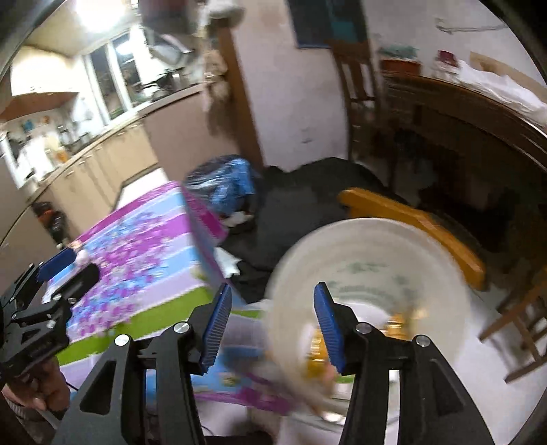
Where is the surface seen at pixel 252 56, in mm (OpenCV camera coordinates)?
(-107, -898, 782)

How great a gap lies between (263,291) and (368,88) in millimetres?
1490

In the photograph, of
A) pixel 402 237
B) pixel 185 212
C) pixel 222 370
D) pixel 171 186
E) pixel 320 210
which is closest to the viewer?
pixel 222 370

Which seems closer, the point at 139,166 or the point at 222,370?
the point at 222,370

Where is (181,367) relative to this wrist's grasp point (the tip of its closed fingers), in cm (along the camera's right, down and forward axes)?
(-3.2, 0.8, -7.4)

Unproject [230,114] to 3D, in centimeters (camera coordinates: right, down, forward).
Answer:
(-27.2, -74.9, 115.0)

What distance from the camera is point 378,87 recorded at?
111.6cm

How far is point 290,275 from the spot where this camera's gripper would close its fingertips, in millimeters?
157

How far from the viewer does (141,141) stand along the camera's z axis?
6.932 feet

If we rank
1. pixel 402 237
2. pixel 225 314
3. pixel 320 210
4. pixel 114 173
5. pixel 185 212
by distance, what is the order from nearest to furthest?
pixel 225 314 < pixel 402 237 < pixel 185 212 < pixel 320 210 < pixel 114 173

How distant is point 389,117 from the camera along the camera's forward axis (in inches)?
44.40

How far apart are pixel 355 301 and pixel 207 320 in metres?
0.398

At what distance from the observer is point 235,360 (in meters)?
0.253

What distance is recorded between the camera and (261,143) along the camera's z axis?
1.113m

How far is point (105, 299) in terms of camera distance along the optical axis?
0.295 metres

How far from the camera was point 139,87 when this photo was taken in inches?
79.61

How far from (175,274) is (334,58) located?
4.750 feet

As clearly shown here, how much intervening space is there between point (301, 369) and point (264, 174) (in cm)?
106.6

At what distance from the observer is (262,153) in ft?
3.779

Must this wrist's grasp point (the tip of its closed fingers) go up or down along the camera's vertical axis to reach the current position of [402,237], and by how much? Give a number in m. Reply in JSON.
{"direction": "up", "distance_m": 0.031}

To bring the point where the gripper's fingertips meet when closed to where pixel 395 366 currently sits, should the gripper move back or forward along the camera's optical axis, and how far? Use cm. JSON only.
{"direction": "back", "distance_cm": 7.1}

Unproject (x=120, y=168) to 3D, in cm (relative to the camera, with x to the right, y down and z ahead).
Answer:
(-204.4, -86.5, 215.8)

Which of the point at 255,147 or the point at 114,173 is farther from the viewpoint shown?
the point at 114,173

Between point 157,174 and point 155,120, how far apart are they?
1.456 metres

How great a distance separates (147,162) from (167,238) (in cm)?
260.9

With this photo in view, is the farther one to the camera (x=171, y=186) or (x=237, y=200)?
(x=237, y=200)

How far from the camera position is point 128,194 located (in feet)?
6.734
